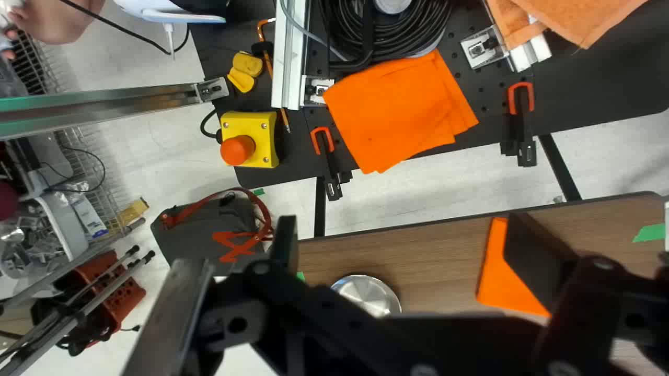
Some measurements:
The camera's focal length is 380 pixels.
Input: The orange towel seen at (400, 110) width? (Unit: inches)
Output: 6.7 in
